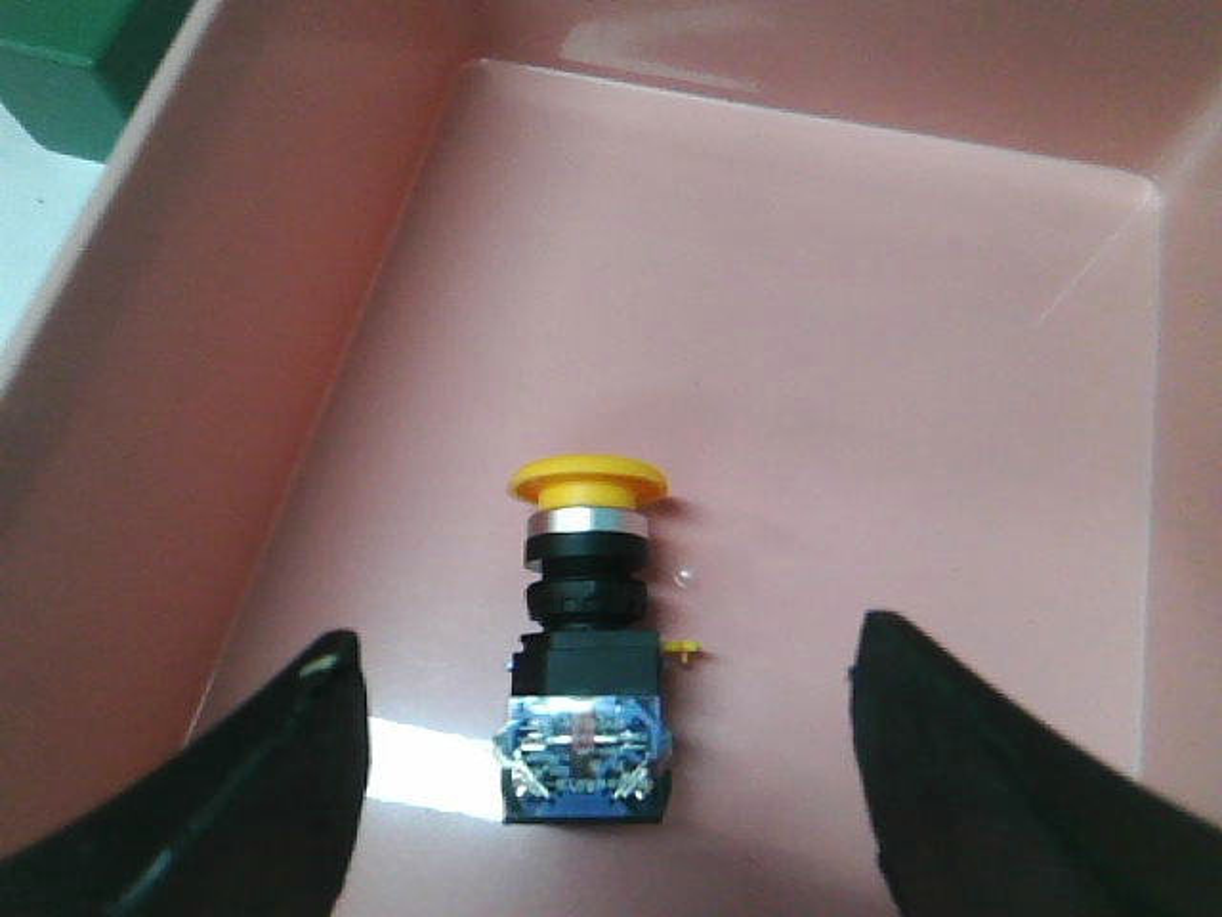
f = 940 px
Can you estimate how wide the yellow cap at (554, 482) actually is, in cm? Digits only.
1.1
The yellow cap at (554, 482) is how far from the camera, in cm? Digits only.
22.0
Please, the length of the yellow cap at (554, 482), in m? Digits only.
0.037
